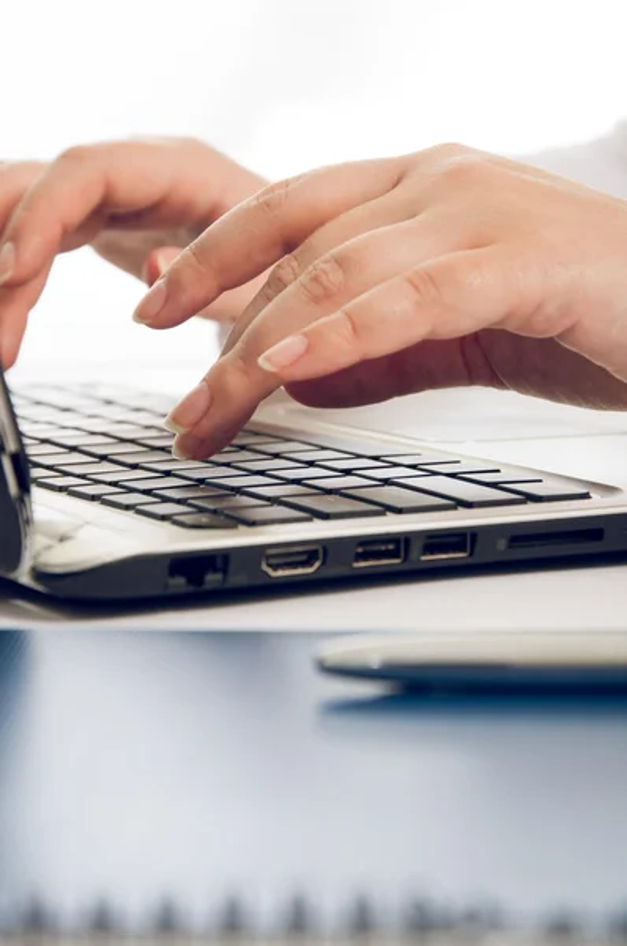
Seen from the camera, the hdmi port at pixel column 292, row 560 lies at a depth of 550 millimeters.
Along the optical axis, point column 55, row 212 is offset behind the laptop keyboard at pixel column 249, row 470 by 178 millimeters.
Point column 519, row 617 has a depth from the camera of 535 millimeters.
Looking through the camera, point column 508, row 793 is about 420 millimeters away.
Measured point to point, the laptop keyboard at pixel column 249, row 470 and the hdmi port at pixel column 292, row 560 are 81 millimeters apart.
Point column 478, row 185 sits 677 millimeters from the camera.
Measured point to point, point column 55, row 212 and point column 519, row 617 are 327 millimeters apart.
